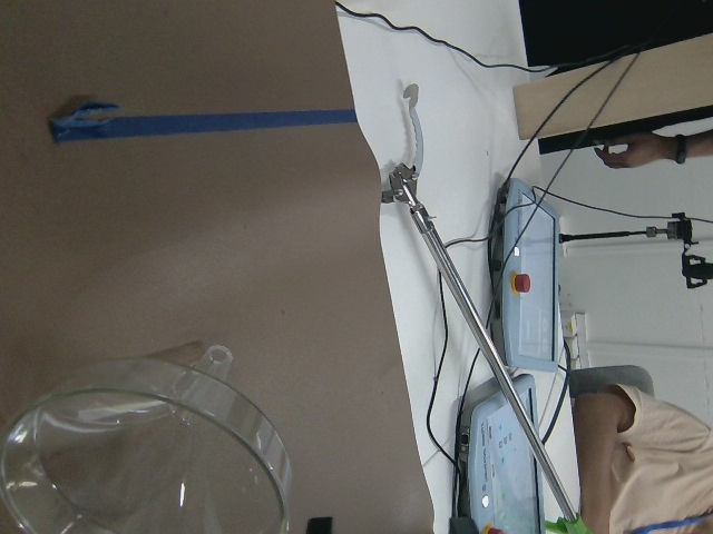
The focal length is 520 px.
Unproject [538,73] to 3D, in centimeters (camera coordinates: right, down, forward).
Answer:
(34.4, -36.9, 97.6)

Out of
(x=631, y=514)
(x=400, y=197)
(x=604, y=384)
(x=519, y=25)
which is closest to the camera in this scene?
(x=400, y=197)

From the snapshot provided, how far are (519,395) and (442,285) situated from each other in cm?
19.9

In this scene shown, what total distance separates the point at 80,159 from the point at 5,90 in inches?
1.53

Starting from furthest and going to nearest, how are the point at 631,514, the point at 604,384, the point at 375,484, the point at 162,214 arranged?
the point at 604,384 → the point at 631,514 → the point at 375,484 → the point at 162,214

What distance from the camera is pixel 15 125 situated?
21.7 cm

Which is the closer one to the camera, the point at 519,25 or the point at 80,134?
the point at 80,134

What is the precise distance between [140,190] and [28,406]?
0.362 ft

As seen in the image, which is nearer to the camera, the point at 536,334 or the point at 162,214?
the point at 162,214

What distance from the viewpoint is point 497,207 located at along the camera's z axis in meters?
0.814

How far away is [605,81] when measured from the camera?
0.797 metres

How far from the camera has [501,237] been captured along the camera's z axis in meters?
0.791

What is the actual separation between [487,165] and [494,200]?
0.057 meters

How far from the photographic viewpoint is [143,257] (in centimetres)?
25.9

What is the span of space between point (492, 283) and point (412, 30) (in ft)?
1.249

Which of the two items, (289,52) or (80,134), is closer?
(80,134)

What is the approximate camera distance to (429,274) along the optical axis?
2.169 feet

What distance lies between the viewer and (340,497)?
366 millimetres

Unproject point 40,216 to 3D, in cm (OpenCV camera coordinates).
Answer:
(-13.7, -2.3, 22.3)

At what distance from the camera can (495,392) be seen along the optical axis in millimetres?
789

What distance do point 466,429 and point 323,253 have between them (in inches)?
17.55

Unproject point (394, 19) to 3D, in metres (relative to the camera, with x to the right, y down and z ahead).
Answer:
(0.046, -0.302, 0.623)

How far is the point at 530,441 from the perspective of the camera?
75.1 centimetres
